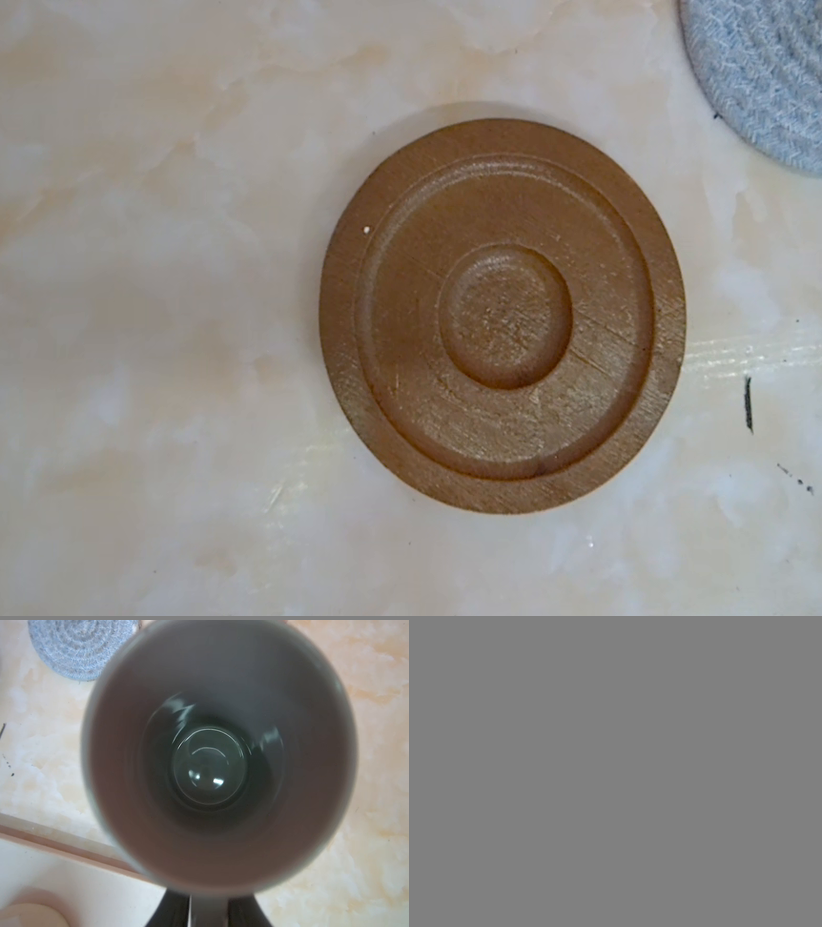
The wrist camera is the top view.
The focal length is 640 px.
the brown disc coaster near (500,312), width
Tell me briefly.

108 millimeters, roughly.

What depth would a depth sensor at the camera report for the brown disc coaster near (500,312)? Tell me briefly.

It's about 193 millimeters away.

